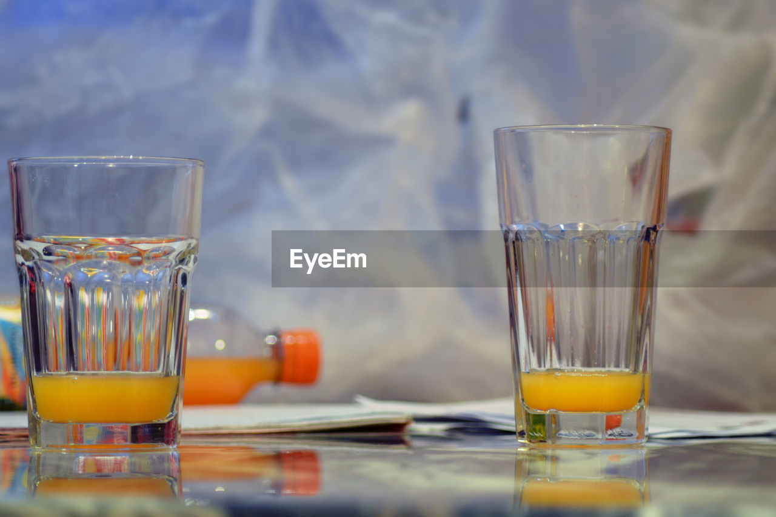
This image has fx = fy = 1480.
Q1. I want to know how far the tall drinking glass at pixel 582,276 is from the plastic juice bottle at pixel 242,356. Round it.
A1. 14 inches

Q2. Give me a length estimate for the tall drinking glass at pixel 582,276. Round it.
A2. 5 inches

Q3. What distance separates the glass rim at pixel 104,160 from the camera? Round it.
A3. 24 inches

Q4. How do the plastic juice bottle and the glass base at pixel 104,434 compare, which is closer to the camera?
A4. the glass base

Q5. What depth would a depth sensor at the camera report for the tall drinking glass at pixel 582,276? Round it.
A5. 25 inches

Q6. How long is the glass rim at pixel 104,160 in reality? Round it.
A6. 3 inches

